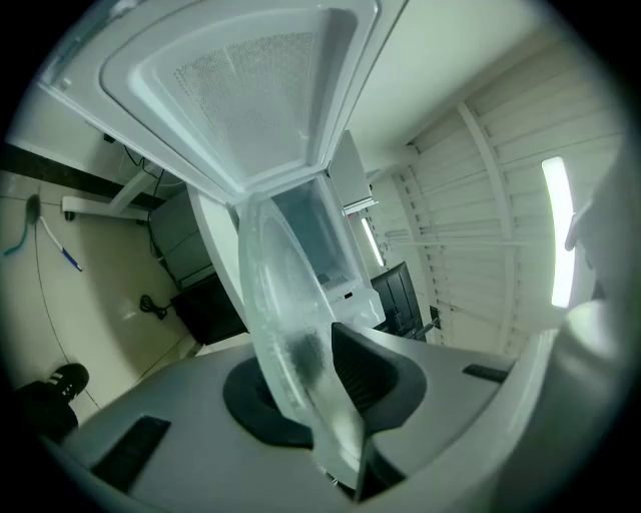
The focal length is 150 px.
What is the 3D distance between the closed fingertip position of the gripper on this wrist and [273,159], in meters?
0.278

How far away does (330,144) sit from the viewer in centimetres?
22.8

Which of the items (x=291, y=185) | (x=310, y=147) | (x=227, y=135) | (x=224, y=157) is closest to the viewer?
(x=227, y=135)

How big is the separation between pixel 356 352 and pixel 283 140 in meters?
0.275

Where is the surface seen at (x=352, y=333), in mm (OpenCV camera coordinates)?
(18, 47, 86)

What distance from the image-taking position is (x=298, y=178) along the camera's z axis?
1.073ft

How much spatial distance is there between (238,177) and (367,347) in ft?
1.065

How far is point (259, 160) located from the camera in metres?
0.227

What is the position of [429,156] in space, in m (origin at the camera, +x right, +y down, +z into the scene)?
(1.390, -1.286, 1.507)

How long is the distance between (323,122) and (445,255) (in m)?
2.459

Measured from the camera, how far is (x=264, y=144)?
7.53 inches

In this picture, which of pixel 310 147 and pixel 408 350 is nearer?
pixel 408 350

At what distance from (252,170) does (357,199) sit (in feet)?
2.792

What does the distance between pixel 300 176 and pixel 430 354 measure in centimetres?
36.0

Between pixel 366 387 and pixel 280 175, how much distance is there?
0.353 metres

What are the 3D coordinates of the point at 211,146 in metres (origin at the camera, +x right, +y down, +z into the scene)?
(-0.145, -0.144, 0.147)

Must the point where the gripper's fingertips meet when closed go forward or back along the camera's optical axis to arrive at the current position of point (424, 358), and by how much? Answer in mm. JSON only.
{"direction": "back", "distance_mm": 55}

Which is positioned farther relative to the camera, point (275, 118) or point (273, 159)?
point (273, 159)

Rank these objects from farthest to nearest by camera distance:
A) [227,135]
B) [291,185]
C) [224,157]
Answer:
1. [291,185]
2. [224,157]
3. [227,135]

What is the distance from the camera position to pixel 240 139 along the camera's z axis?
0.162 meters

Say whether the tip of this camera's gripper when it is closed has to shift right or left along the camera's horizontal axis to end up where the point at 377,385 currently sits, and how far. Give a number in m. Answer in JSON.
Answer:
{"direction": "right", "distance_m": 0.019}

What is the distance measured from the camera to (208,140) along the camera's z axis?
0.136 m

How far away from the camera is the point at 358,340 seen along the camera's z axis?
3.06 inches

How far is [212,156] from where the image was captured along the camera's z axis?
6.49 inches

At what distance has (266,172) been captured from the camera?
0.274 m

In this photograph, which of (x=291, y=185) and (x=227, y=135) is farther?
(x=291, y=185)

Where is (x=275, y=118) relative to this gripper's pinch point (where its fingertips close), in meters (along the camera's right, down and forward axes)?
(-0.066, -0.227, 0.038)
